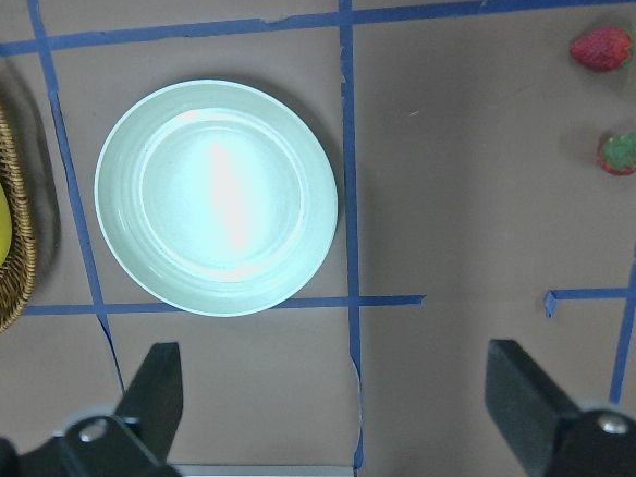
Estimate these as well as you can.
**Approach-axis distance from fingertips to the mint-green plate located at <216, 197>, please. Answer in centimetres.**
The mint-green plate located at <216, 197>: 27.1 cm.

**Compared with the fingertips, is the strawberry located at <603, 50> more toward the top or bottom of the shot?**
The strawberry located at <603, 50> is closer to the top edge than the fingertips.

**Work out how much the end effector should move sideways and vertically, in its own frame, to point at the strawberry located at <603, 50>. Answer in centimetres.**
It's 19.6 cm right and 12.0 cm up.

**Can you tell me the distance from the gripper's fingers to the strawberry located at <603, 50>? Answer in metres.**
0.321 m from the fingertips.

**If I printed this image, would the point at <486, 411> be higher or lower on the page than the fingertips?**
In the image, the point at <486, 411> appears lower than the fingertips.

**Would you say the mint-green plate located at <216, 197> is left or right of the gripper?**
I'd say left.

